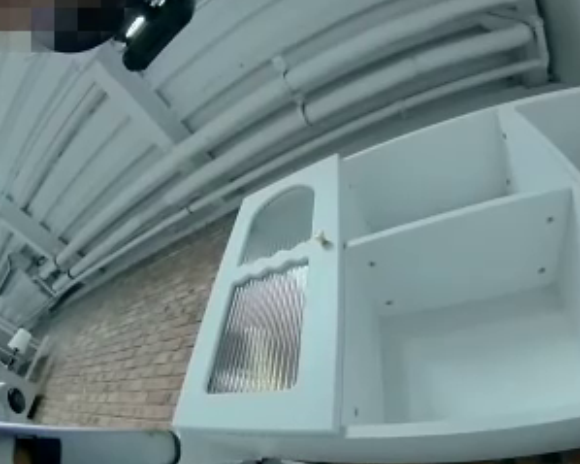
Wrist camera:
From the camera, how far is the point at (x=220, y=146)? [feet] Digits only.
6.0
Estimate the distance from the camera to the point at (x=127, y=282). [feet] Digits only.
6.3
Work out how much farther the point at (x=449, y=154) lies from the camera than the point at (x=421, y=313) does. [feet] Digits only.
0.3
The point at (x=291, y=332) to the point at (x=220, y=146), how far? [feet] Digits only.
5.3
